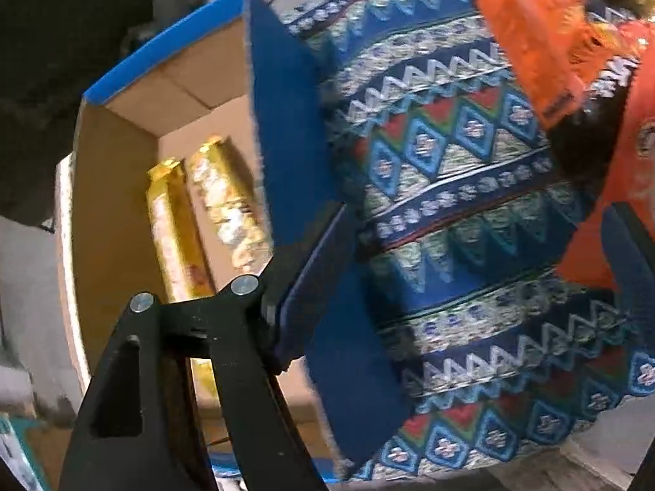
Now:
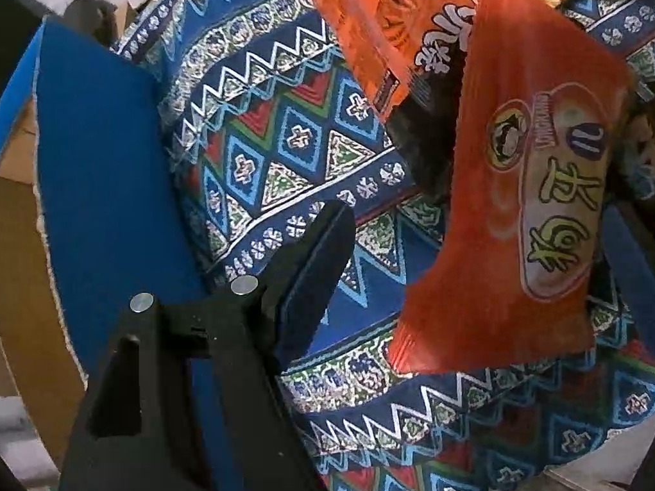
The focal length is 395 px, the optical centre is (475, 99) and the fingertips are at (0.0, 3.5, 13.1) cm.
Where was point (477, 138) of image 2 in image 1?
[630, 137]
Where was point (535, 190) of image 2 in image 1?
out of view
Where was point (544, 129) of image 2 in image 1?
out of view
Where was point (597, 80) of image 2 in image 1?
out of view
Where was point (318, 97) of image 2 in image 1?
[489, 103]
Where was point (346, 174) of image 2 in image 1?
[509, 161]
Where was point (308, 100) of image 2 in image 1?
[481, 104]
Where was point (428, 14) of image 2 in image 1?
[601, 59]
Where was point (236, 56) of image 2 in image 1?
[420, 59]
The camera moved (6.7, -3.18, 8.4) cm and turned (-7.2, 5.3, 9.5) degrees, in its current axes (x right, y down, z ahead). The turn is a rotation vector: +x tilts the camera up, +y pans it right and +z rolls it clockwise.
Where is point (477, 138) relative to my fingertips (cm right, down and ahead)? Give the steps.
Same point in image 1: (630, 137)
Lens distortion: too large to triangulate
Estimated depth ≈ 13.1 cm
Right of the camera = (x − centre x) × depth ÷ focal length = (477 − 475) × 13.1 ÷ 395 = 0.1 cm
Down from the camera = (y − centre y) × depth ÷ focal length = (138 − 99) × 13.1 ÷ 395 = 1.3 cm
From the fingertips = (right, down, depth) − fingertips = (0.1, 1.3, 13.1) − (0.0, 3.5, 13.1) = (0.1, -2.2, 0.0) cm
Between the fingers? no
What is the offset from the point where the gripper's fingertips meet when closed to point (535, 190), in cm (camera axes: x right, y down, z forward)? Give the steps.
Same point in image 1: out of view, so can't triangulate
Estimated depth ≈ 12.0 cm
Right of the camera = (x − centre x) × depth ÷ focal length = (535 − 475) × 12.0 ÷ 395 = 1.8 cm
Down from the camera = (y − centre y) × depth ÷ focal length = (190 − 99) × 12.0 ÷ 395 = 2.8 cm
From the fingertips = (right, down, depth) − fingertips = (1.8, 2.8, 12.0) − (0.0, 3.5, 13.1) = (1.8, -0.7, -1.1) cm
Between the fingers? yes
